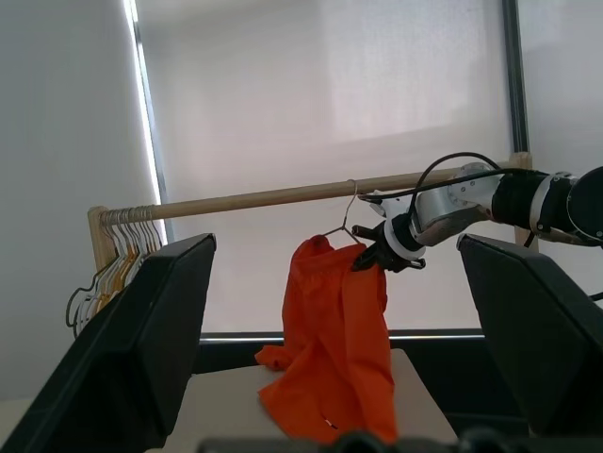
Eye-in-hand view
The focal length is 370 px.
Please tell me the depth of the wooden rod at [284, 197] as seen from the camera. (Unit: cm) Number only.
72.4

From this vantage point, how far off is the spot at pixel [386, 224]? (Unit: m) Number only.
0.521

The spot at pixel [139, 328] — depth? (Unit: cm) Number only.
6.5

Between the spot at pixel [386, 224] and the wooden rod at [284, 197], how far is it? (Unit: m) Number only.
0.258

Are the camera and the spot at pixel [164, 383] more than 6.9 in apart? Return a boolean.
False

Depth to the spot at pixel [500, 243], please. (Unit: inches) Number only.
3.7

